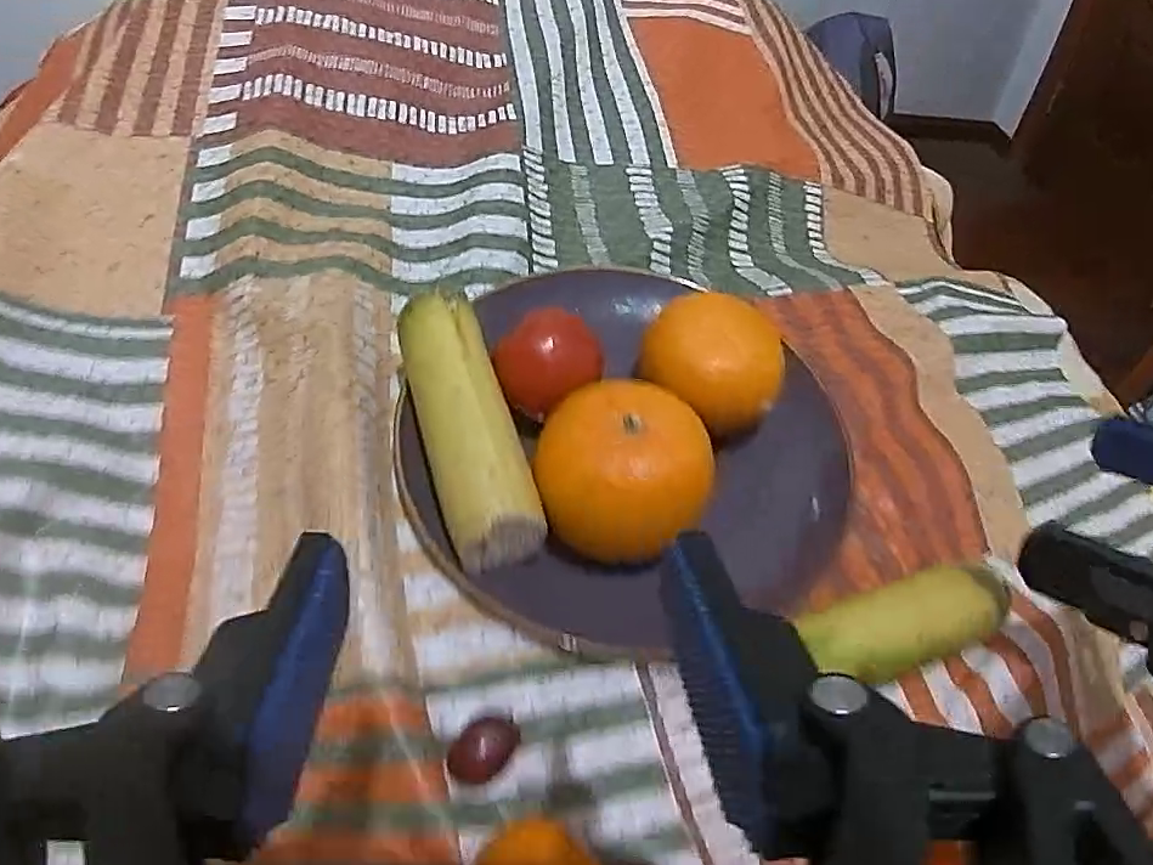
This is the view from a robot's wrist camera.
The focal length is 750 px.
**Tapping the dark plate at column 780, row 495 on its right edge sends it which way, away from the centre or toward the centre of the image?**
Toward the centre

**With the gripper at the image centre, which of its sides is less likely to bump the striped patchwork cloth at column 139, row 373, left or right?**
Right

